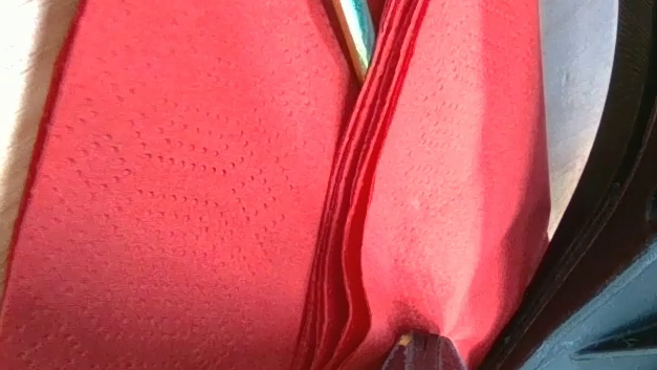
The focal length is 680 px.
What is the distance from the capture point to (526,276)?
0.157 m

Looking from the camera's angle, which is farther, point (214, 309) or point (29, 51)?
point (214, 309)

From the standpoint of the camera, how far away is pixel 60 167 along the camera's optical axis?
0.275 ft

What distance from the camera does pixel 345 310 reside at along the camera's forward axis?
122mm

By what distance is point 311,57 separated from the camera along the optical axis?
4.15 inches

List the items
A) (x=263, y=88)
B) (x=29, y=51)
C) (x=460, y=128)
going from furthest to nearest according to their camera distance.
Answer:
(x=460, y=128), (x=263, y=88), (x=29, y=51)

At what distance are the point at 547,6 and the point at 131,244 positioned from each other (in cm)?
10.3

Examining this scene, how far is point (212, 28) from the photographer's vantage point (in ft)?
0.304

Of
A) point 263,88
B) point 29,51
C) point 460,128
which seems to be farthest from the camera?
point 460,128

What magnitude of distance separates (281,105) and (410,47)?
0.086 ft

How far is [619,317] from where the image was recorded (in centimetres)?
13.5

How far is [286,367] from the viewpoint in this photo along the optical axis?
118mm

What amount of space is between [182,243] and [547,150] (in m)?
0.105

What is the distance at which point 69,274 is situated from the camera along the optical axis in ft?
0.288

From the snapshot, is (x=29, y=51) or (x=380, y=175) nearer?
(x=29, y=51)

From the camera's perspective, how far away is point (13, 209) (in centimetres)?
8.2

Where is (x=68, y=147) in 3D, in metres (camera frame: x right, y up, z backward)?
(-0.029, 0.004, -0.084)

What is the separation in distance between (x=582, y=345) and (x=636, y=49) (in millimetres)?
62

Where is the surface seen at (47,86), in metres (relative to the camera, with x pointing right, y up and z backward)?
(-0.030, 0.010, -0.081)

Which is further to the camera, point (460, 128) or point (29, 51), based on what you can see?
point (460, 128)

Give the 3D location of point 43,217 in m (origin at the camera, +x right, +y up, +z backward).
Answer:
(-0.033, -0.004, -0.084)

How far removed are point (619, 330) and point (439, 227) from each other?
4.6 centimetres
